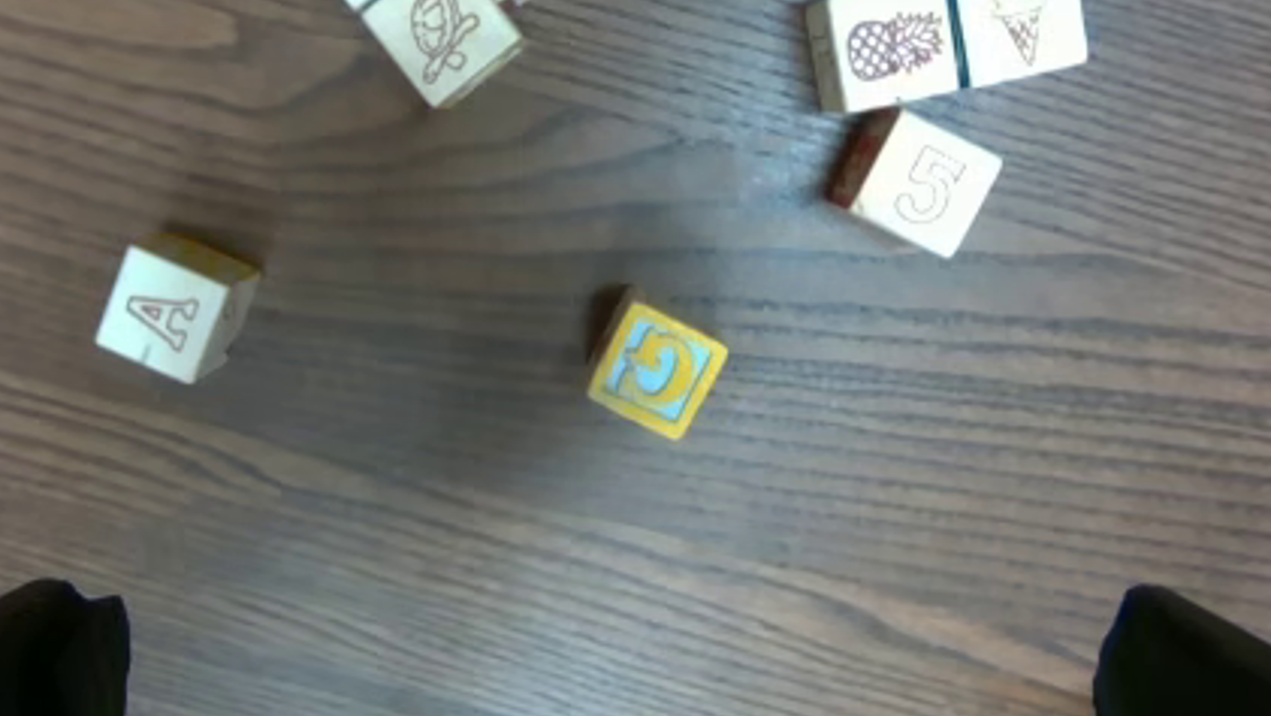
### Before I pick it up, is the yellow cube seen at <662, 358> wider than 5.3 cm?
Nope.

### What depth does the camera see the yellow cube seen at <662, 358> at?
Its depth is about 26.5 cm.

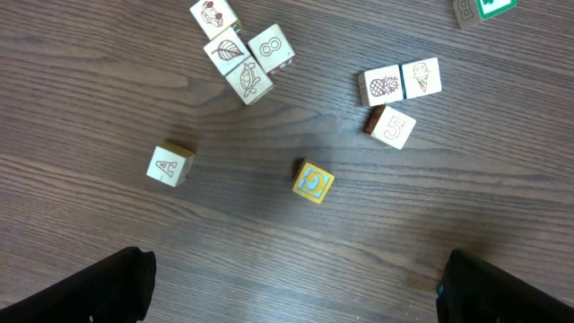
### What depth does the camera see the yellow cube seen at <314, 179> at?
Its depth is about 26.5 cm.

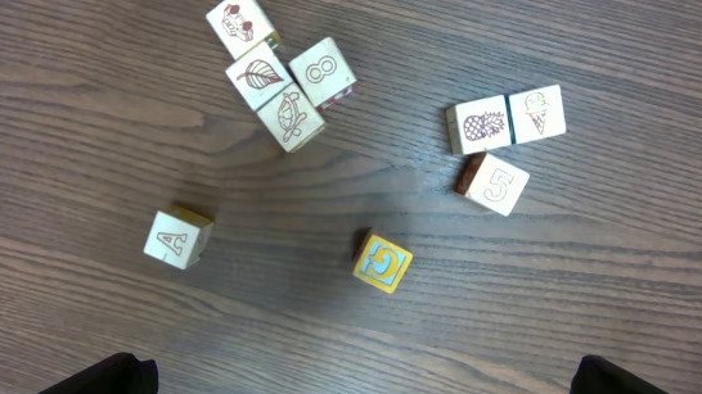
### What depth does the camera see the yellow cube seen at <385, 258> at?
Its depth is about 26.5 cm.

